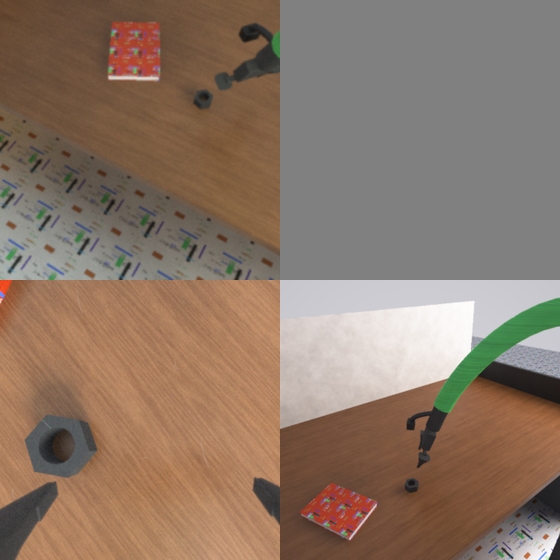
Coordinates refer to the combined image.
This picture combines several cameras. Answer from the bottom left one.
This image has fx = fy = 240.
Measured from the camera, point (160, 527) is 16.8 cm away.
Relative to the camera, the nut seen at (45, 446) sits at a depth of 17.0 cm.
The estimated depth of point (206, 368) from the camera is 17.6 cm.
Measured in 3D, the distance from the nut seen at (45, 446) to point (160, 527) is 9.9 cm.
From the lens, point (180, 451) is about 17.2 cm away.
The depth of point (236, 365) is 17.4 cm.
